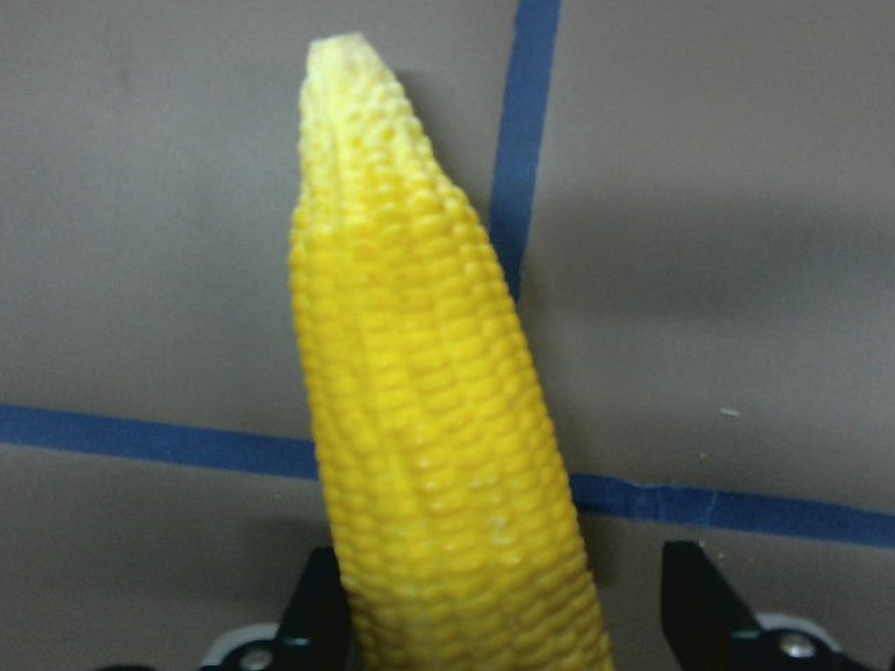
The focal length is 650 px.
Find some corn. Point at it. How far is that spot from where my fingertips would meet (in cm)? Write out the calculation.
Where the fingertips would meet: pixel (501, 570), depth ≈ 16.0 cm
Corn: pixel (435, 421), depth ≈ 11.2 cm
Ahead = object depth − fingertip depth = 11.2 − 16.0 = -4.8 cm
Right of the fingertips ≈ -1.5 cm
Down from the fingertips ≈ -4.3 cm
Distance = √(ahead² + right² + down²) = √((-4.8)² + (-1.5)² + (-4.3)²) = 6.6 cm
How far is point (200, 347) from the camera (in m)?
0.16
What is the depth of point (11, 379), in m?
0.16
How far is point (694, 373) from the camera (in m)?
0.16
